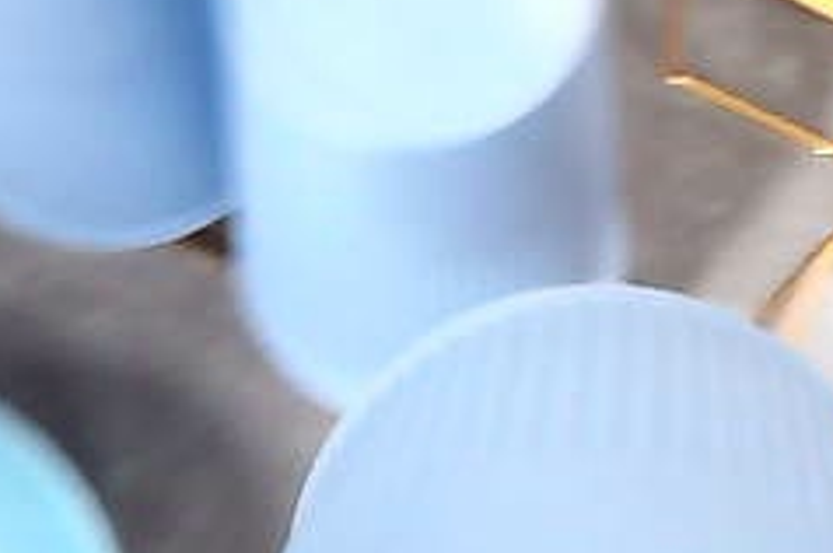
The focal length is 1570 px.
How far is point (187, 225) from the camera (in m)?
0.334
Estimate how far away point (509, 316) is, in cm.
13.3
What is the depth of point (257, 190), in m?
0.275
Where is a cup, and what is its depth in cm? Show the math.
Location: (421, 134)
Edge pixels: (230, 119), (611, 91)
Size in the image = √((611 - 230)² + (119 - 91)²) = 382 px
Real size ≈ 6.2 cm
Distance = focal length · real size / size in the image = 1570 · 6.2 / 382 = 25.5 cm
